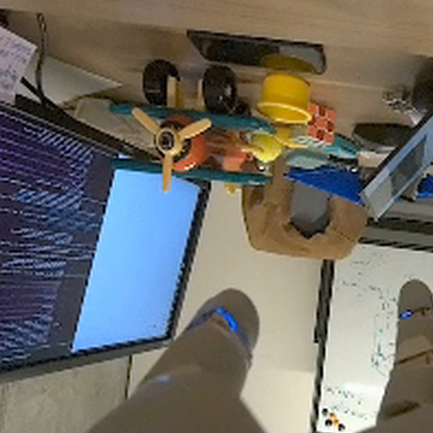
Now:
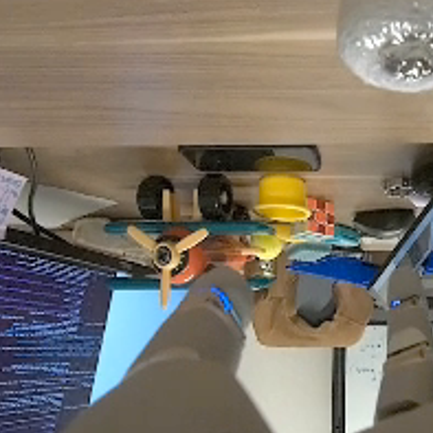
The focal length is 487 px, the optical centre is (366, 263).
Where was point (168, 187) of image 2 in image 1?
[173, 74]
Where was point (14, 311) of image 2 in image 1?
[22, 177]
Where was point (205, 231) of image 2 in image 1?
[208, 122]
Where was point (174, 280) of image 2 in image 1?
[176, 166]
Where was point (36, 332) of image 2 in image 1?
[42, 201]
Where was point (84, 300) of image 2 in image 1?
[88, 176]
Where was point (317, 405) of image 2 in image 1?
[300, 308]
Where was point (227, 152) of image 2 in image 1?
[234, 44]
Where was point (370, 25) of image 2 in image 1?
out of view
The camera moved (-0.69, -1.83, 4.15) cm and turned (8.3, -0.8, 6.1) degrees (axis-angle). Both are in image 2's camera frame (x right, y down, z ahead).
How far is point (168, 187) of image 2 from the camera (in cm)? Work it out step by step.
Same point in image 1: (173, 74)
Lens distortion: small, but non-square pixels can throw off triangulation
Depth ≈ 71.3 cm
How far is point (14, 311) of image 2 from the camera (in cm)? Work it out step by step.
Same point in image 1: (22, 177)
Lens distortion: small, but non-square pixels can throw off triangulation
Depth ≈ 62.6 cm
